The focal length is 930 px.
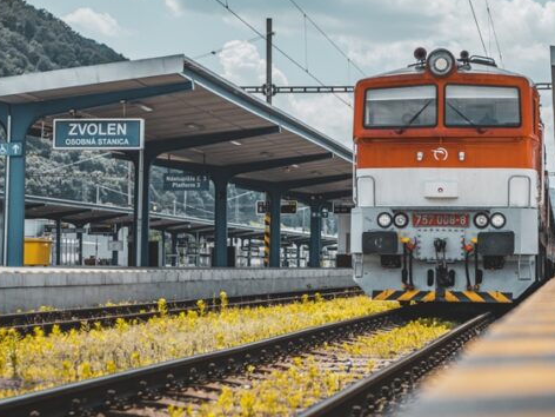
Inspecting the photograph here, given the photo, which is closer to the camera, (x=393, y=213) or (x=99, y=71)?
(x=393, y=213)

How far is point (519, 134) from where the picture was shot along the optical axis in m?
13.3

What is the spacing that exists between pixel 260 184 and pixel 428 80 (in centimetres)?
3043

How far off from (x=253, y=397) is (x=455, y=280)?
23.8 ft

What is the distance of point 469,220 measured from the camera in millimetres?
13392

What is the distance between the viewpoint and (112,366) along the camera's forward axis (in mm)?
8693

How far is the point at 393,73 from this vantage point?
1425 centimetres

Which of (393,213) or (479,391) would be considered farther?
(393,213)

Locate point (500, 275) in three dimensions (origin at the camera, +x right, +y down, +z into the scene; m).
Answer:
(3.24, 0.97, 13.39)

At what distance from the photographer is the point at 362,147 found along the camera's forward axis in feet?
45.6

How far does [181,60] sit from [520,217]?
1123 centimetres

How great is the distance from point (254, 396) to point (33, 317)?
8.99 meters

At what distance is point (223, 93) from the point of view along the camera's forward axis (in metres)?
24.5

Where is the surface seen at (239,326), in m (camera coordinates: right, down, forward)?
(-0.57, 1.76, 13.91)

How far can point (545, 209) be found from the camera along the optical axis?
54.5 feet

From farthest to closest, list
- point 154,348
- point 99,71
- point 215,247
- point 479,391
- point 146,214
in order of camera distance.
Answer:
point 215,247, point 146,214, point 99,71, point 154,348, point 479,391

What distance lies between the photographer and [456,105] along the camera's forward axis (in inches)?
541

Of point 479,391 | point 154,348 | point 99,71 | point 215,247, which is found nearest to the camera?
point 479,391

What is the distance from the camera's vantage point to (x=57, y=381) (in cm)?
829

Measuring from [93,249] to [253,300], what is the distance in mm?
53330

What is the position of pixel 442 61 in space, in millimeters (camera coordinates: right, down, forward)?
(2474, -2192, 13790)

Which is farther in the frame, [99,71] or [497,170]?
[99,71]

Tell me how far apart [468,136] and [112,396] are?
810cm
